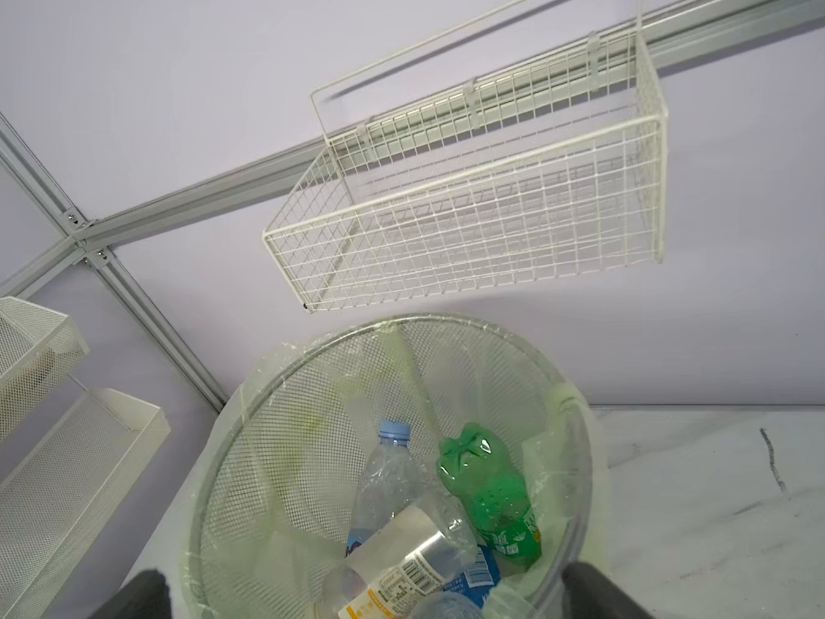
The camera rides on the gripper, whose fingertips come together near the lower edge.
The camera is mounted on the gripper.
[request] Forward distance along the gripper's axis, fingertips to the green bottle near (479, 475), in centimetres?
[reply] About 21.3 centimetres along the axis.
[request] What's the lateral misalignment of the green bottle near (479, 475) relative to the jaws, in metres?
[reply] From here, 0.101 metres right.
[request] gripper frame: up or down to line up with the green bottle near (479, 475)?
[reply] The gripper should go down.
